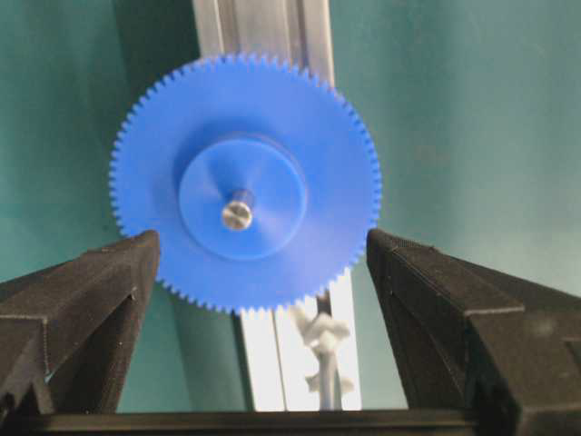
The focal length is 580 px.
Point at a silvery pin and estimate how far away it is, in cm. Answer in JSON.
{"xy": [238, 214], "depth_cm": 23.3}
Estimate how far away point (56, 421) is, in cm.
9.3
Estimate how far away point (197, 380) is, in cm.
35.5
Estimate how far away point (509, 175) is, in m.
0.304
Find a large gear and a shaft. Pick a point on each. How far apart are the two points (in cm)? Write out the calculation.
Large gear: at (272, 118), depth ≈ 24.6 cm
Shaft: at (329, 391), depth ≈ 28.9 cm
Gap across the image ≈ 13.2 cm
Depth gap = 28.9 − 24.6 = 4.3 cm
Total distance = √(gap across the image² + depth gap²) = √(13.2² + 4.3²) = 13.9 cm
